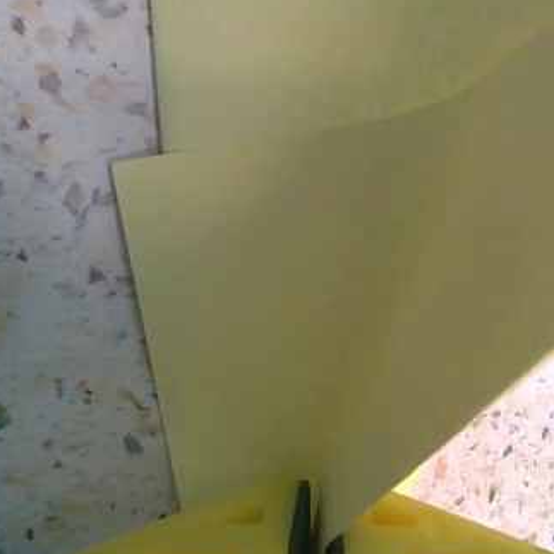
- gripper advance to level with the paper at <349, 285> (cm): 2.4
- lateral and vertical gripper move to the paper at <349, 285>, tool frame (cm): 0.5 to the right, 2.3 up
